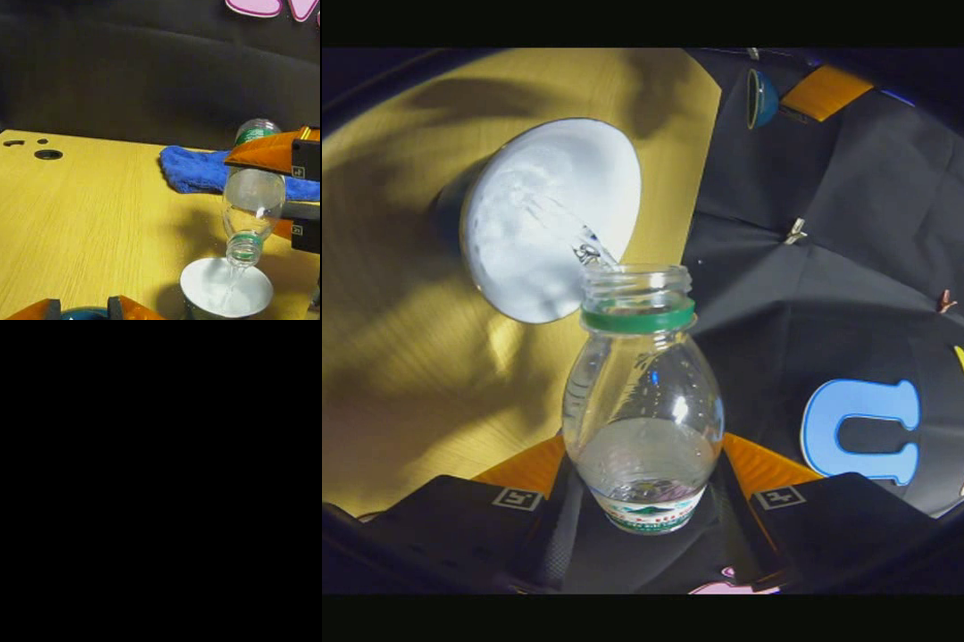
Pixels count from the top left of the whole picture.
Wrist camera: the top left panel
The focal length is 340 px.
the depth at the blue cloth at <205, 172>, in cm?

About 56.4 cm.

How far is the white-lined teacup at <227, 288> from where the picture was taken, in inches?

10.7 in or so.

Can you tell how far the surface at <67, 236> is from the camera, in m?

That's 0.362 m.

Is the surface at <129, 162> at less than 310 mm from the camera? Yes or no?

No

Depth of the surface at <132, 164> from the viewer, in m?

Somewhere near 0.624 m.

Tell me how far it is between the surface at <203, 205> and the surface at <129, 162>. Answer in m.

My estimate is 0.194 m.

